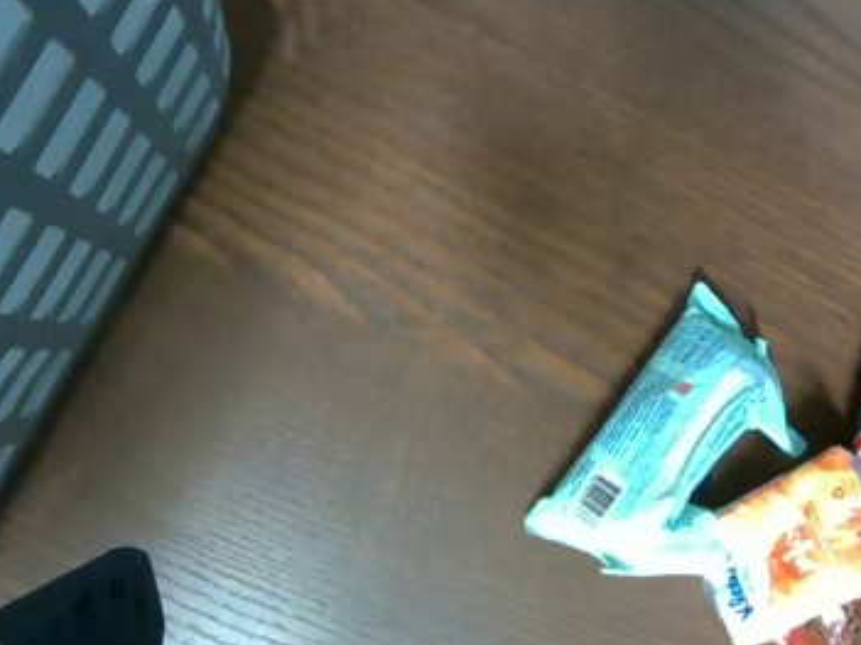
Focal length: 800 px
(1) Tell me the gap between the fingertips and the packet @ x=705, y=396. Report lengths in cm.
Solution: 23.0 cm.
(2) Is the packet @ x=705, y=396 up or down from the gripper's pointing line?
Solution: Down.
